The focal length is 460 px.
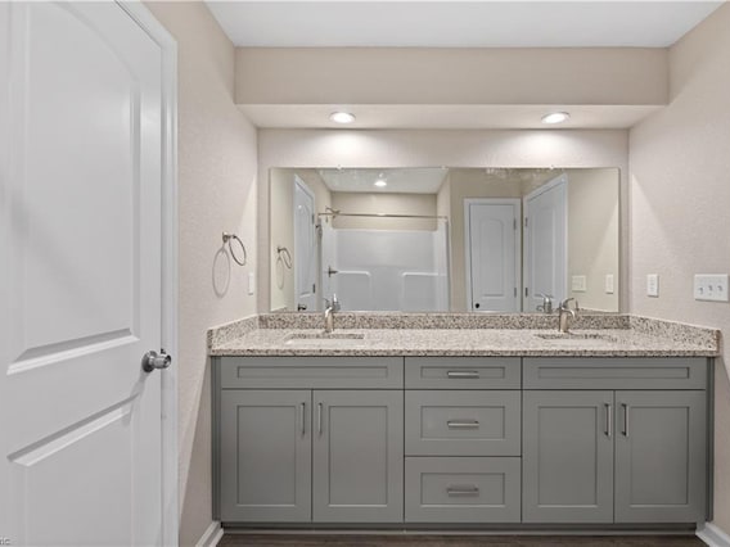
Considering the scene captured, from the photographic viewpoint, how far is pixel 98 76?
125cm

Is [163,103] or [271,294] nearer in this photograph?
[163,103]

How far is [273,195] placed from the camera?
8.85 ft

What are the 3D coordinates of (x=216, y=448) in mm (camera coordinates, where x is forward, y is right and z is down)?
(2020, -648, 769)

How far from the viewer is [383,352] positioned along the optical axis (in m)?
2.00

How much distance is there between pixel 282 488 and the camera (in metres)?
2.02

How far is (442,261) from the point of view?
107 inches

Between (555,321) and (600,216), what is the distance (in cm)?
67

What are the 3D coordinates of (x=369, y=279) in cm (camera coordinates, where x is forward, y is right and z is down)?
(272, 3, 3)

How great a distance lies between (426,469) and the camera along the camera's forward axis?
2009mm

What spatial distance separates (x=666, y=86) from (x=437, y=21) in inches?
47.9

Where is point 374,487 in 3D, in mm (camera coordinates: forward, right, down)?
(2011, 45, 943)

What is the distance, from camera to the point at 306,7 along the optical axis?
199 cm

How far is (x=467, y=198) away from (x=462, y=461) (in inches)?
57.4

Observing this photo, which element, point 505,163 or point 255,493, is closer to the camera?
point 255,493

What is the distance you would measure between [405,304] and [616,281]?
48.5 inches

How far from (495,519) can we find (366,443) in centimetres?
66

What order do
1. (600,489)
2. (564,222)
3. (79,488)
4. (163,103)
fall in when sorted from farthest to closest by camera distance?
(564,222) > (600,489) > (163,103) > (79,488)

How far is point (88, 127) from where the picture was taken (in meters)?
1.20

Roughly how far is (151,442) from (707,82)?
2.65m

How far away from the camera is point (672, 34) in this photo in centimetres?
214

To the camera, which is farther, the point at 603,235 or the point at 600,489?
the point at 603,235

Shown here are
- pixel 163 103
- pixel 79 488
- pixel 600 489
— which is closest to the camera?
pixel 79 488
